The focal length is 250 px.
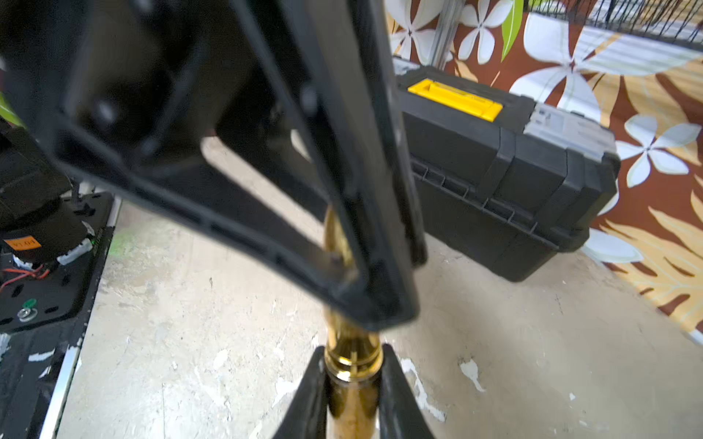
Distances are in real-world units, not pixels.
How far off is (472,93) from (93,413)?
54.6 cm

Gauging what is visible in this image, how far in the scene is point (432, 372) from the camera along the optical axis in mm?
273

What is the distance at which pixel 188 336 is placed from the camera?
0.270 metres

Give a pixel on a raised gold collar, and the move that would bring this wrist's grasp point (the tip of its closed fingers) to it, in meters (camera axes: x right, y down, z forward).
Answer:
[352,361], offset (0.000, -0.011, -0.021)

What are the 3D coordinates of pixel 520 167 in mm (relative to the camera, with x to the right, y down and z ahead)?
(192, -54, 278)

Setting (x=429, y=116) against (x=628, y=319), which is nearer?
(x=429, y=116)

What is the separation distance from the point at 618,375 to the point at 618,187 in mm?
283

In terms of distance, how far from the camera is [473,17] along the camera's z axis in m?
0.580

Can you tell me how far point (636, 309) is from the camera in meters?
0.364

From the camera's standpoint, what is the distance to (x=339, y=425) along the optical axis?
8.5cm

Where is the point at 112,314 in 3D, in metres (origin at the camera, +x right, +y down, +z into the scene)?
(-0.267, 0.100, 0.277)

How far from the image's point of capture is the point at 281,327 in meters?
0.287

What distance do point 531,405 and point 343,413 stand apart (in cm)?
29.5

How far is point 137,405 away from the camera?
8.94 inches

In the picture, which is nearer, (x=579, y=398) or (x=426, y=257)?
(x=426, y=257)

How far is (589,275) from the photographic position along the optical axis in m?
0.397

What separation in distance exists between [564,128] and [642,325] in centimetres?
29.0

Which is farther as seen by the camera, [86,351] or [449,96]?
[449,96]
